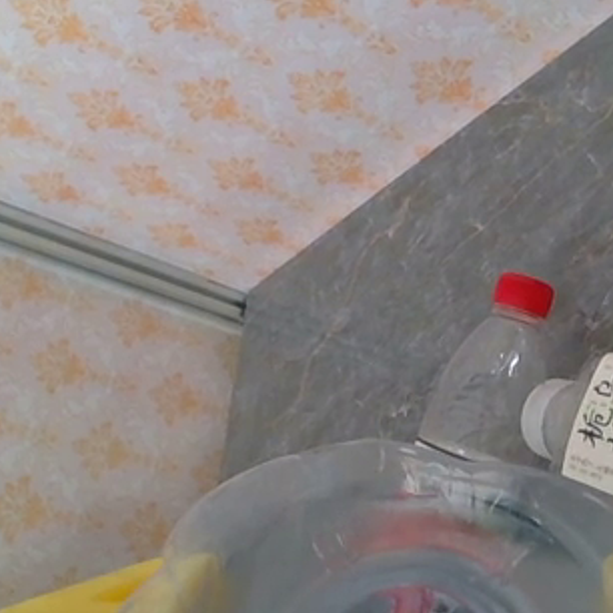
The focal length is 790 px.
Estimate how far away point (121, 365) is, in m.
0.817
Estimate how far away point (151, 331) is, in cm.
85.1
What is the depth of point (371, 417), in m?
0.575
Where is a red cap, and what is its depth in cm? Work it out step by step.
Location: (519, 293)
Edges: (498, 285), (551, 302)
Size in the image = √((551 - 498)² + (302 - 285)²) = 56 px
Actual size ≈ 3.0 cm
Distance from the camera = focal length × actual size / size in the image = 790 × 3.0 / 56 = 42.3 cm
